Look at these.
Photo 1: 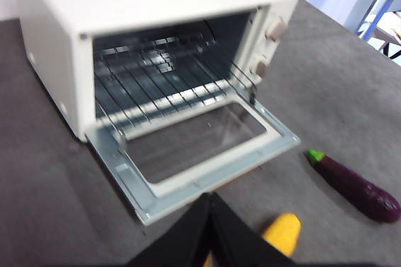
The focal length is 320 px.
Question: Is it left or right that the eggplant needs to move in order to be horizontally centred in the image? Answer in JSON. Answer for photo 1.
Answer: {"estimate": "left"}

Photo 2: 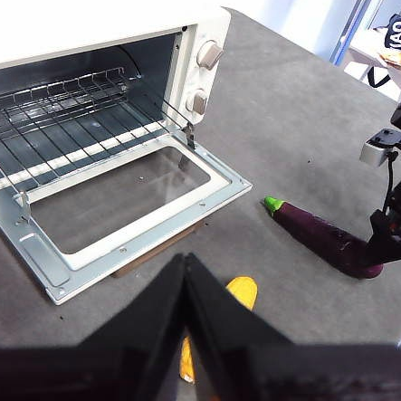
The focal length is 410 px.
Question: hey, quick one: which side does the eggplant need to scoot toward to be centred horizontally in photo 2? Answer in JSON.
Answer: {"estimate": "left"}

